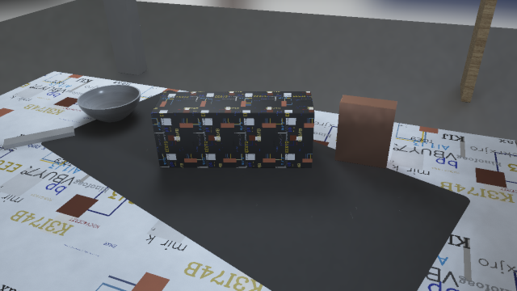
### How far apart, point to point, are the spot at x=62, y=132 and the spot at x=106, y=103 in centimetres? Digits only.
11.2

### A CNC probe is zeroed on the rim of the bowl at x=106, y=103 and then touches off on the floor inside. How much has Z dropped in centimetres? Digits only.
3.5

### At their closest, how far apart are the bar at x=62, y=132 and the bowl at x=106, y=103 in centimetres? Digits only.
3.0

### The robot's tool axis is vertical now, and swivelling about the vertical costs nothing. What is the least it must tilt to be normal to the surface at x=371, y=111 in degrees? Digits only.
90

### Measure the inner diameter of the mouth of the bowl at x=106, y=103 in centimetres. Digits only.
10.5

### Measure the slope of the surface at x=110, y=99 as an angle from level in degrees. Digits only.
49

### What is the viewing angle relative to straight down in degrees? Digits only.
59

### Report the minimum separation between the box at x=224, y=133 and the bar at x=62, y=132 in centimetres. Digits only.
17.3

